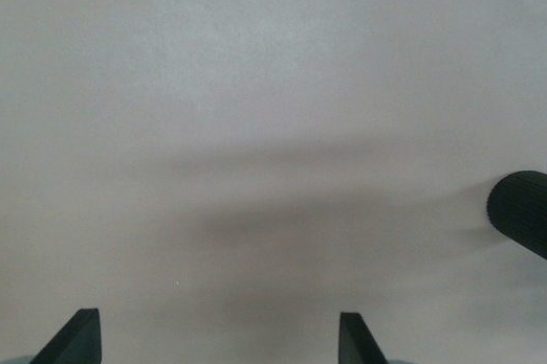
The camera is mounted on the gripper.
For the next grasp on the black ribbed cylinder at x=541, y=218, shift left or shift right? right
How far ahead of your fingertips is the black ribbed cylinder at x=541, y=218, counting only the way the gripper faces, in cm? 27.4
